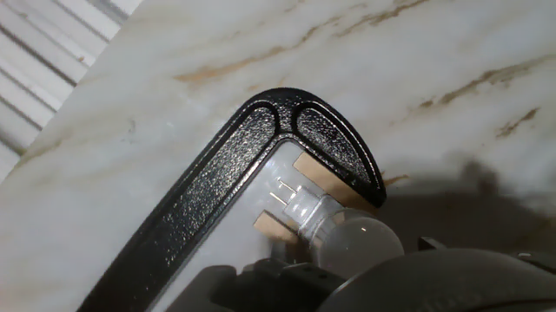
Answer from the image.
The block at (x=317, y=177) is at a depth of 0.305 m.
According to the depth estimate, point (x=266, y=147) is 0.320 m from the camera.
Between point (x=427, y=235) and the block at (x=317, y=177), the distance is 0.110 m.
